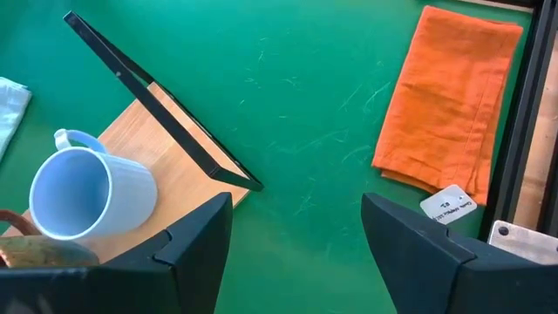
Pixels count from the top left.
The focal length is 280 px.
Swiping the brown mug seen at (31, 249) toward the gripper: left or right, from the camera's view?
Right
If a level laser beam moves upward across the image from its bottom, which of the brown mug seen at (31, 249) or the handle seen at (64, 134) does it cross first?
The brown mug
